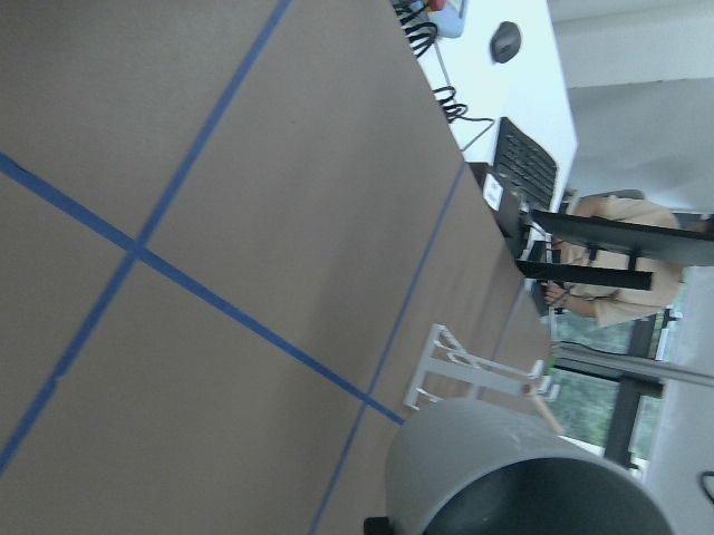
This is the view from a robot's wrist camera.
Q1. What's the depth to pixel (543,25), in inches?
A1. Estimated at 50.6 inches.

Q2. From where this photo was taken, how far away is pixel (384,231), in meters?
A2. That's 0.658 meters.

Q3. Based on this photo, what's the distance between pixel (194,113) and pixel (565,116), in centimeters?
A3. Best guess: 138.6 centimeters.

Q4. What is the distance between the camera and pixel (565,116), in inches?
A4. About 60.4 inches from the camera.

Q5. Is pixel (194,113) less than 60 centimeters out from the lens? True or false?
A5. True.

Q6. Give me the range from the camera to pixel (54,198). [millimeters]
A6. 337 millimeters.

